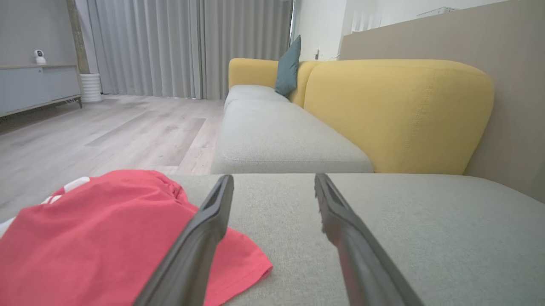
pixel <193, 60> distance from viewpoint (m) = 3.249
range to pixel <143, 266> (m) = 0.209
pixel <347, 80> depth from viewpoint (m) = 1.016
